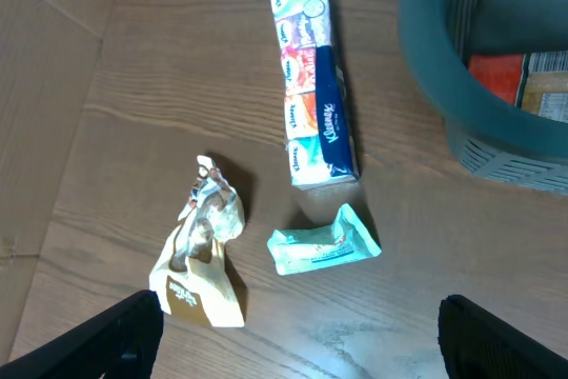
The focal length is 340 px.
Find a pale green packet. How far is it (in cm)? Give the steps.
Position in the image: (333, 245)
Opposite edges: (276, 262), (365, 228)
Apparent size = sqrt((365 - 276)^2 + (262 - 228)^2) = 95 px
True size ≈ 11.3 cm
Depth = focal length * true size / apparent size = 340 * 11.3 / 95 = 40.4 cm
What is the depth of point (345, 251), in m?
0.38
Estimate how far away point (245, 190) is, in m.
0.47
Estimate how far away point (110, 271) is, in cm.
51.9
